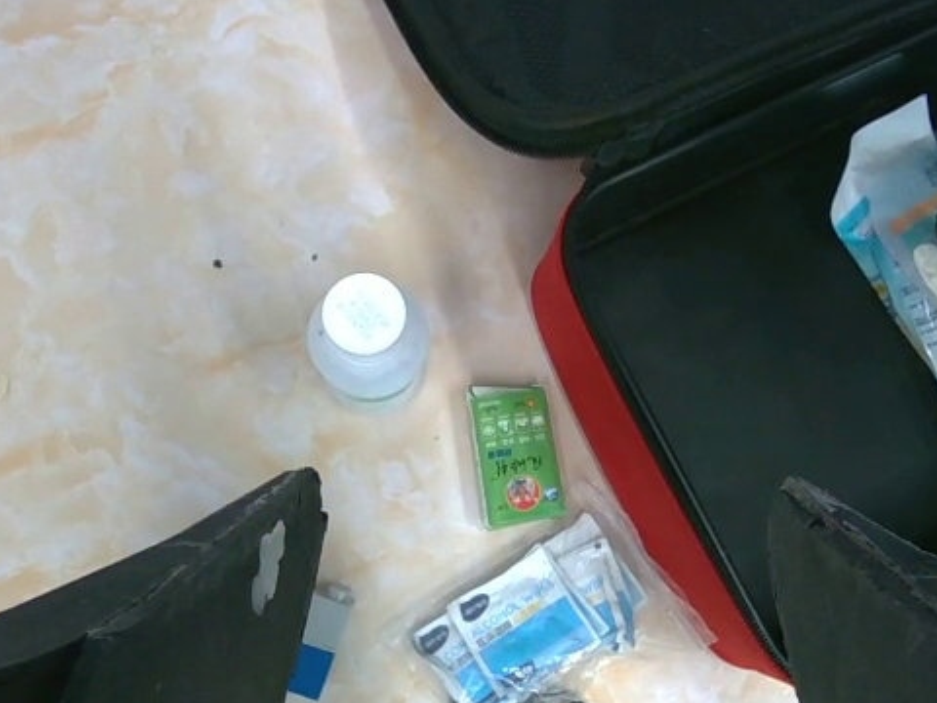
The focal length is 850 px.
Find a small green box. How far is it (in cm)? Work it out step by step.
Location: (520, 483)
Endpoints: (505, 390), (525, 519)
Span in the image = √((525 − 505)² + (519 − 390)²) = 131 px
True span ≈ 5.7 cm
Depth = focal length × true span / span in the image = 850 × 5.7 / 131 = 37.0 cm
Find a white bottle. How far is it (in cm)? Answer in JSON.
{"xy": [369, 332], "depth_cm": 28.7}
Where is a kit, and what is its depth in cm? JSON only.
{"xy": [680, 53], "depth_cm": 33.2}
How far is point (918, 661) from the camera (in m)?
0.089
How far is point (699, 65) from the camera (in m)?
0.328
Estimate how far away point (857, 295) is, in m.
0.415
